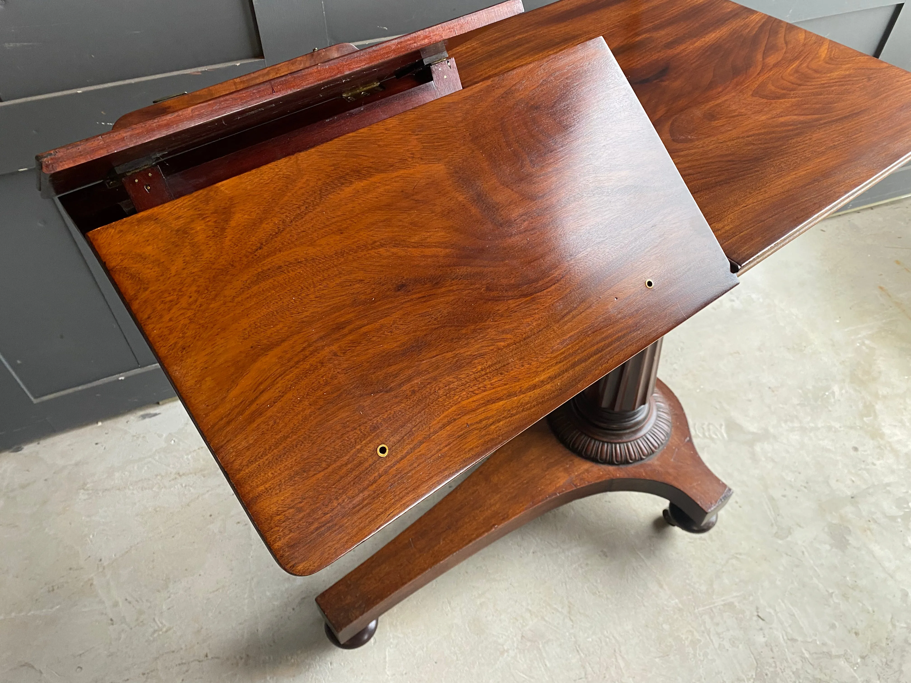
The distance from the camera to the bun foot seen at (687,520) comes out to 1.13 m.
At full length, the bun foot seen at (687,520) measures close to 0.07 m.
